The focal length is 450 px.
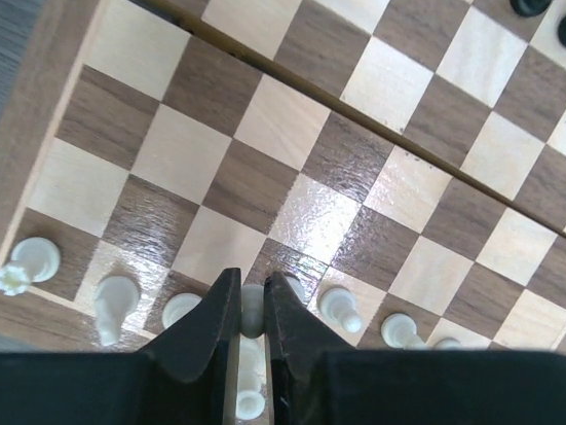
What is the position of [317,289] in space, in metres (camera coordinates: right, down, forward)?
(0.015, 0.034, 0.195)

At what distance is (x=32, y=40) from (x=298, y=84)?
0.328 feet

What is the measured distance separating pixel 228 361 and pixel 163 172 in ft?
0.311

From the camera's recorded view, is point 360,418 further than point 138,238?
No

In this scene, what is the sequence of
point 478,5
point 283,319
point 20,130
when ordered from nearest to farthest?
point 283,319 < point 20,130 < point 478,5

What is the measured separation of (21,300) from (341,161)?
0.143 meters

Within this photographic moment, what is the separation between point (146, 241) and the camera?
17.8 cm

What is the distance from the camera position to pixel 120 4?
0.160m

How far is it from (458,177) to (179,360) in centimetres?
16.2

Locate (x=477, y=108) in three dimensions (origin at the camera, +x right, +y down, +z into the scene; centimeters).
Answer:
(8.1, -4.3, 19.1)

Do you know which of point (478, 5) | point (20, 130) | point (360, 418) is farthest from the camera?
point (478, 5)

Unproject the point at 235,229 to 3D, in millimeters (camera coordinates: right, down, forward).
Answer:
(-20, 7, 184)

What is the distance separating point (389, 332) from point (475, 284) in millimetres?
46

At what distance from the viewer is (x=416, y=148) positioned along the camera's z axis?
192 mm

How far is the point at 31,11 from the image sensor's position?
0.587 feet

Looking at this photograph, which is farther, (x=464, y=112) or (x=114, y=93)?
(x=464, y=112)

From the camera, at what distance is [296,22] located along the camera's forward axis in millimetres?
173

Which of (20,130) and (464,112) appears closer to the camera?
(20,130)

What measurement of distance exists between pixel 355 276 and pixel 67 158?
12.8 centimetres

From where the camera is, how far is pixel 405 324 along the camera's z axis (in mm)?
201

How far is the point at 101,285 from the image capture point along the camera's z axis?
177 millimetres

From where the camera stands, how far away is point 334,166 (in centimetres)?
18.5

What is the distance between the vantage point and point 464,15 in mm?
184
